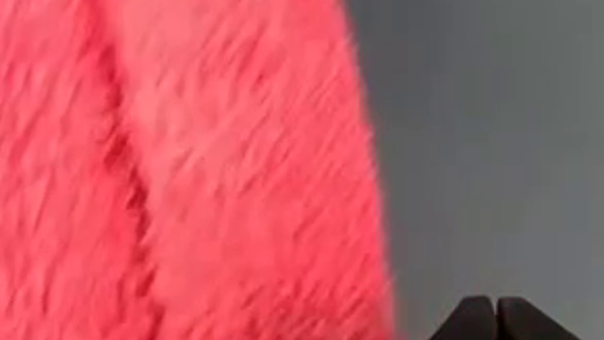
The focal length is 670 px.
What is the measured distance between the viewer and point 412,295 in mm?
135

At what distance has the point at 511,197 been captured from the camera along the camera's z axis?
0.488 feet

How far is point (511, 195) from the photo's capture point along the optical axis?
14.9cm

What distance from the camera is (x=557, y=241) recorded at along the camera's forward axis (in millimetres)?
152

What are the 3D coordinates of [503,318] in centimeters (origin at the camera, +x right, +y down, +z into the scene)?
(2.9, 2.1, 9.2)

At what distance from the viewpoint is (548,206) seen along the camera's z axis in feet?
0.500

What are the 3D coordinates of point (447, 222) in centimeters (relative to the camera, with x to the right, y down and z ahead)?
(3.1, 1.1, 14.1)

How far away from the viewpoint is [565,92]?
0.537ft

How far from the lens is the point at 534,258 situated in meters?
0.148

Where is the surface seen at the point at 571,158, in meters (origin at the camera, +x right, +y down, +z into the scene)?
(0.067, -0.003, 0.159)

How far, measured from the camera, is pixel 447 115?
0.483ft

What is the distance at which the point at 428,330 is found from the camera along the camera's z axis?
0.441ft
